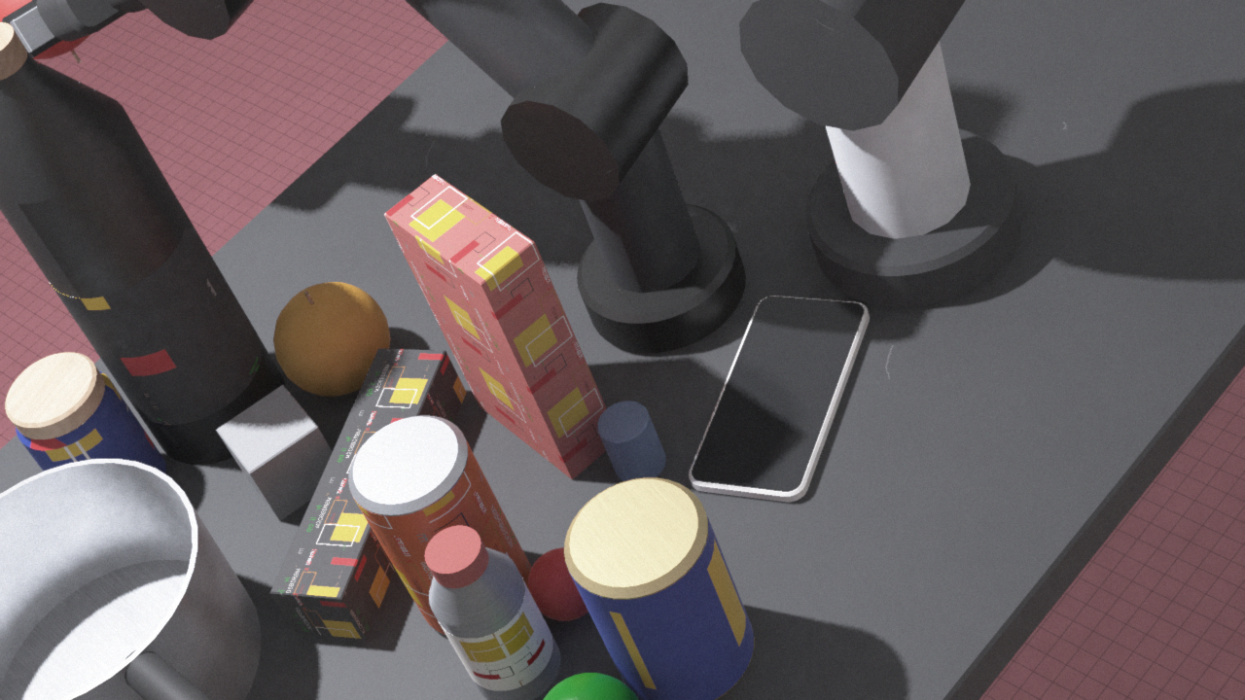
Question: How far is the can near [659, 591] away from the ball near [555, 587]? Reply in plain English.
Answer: roughly 12 cm

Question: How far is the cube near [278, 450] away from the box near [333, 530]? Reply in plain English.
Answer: roughly 7 cm

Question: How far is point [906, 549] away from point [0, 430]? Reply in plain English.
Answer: roughly 197 cm

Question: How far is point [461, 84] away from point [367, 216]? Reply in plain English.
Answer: roughly 13 cm

